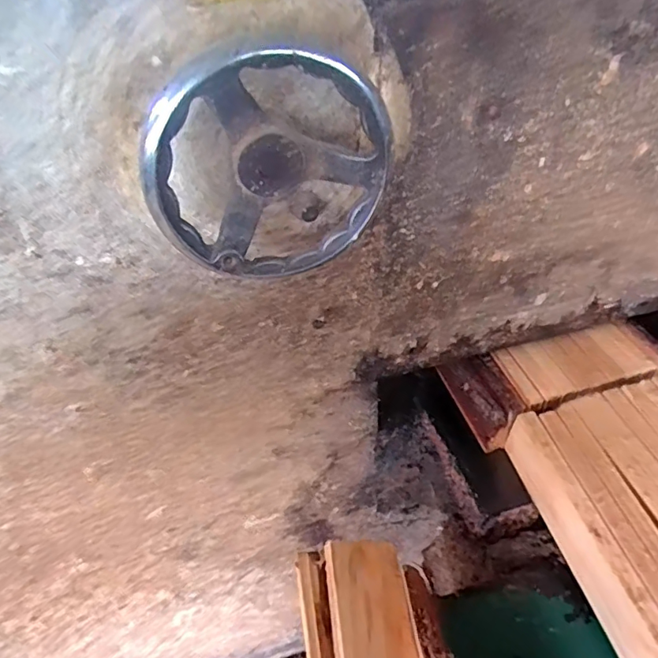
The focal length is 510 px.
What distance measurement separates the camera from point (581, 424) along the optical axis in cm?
54.6

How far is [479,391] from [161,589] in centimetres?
56.3

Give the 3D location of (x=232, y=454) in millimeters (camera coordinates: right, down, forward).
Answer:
(-115, 150, 601)

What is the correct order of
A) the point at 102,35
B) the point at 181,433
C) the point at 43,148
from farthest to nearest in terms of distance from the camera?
the point at 181,433 > the point at 43,148 > the point at 102,35

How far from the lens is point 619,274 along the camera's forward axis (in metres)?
0.574

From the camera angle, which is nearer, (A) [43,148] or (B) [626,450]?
(A) [43,148]

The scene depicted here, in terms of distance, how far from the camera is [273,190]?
1.180ft

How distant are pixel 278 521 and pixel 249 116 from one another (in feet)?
1.924

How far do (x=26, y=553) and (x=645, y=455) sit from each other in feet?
2.331

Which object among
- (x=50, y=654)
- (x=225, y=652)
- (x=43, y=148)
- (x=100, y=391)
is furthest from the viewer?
(x=225, y=652)

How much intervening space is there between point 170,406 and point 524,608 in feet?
1.347

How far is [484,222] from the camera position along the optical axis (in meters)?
0.475

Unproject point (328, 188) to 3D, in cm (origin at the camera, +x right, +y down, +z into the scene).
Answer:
(0.0, -11.4, 40.9)

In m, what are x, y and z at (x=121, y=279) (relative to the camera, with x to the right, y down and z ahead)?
(-0.171, -0.041, 0.416)

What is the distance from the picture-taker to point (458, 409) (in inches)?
25.06

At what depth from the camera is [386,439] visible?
669 mm

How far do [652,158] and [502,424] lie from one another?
12.17 inches

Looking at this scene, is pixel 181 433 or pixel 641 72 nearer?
pixel 641 72

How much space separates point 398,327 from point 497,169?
0.603ft

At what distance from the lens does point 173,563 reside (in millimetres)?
728

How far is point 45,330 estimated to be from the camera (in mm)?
425

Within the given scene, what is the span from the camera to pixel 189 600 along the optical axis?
82.2cm

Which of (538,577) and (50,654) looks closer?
(538,577)
